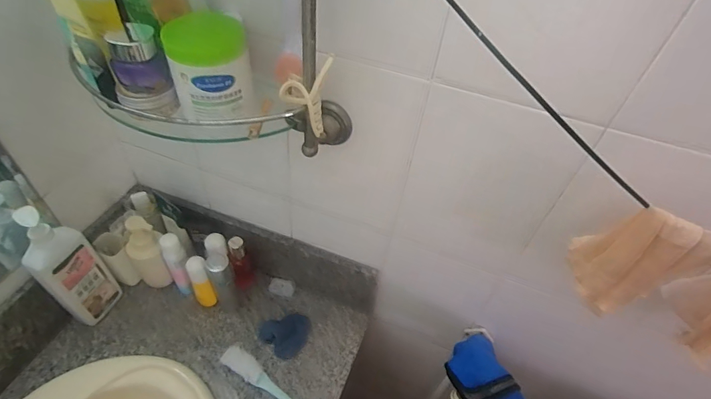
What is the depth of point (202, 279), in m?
0.805
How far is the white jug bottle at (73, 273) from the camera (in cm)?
74.9
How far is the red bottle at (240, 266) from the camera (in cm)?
85.2
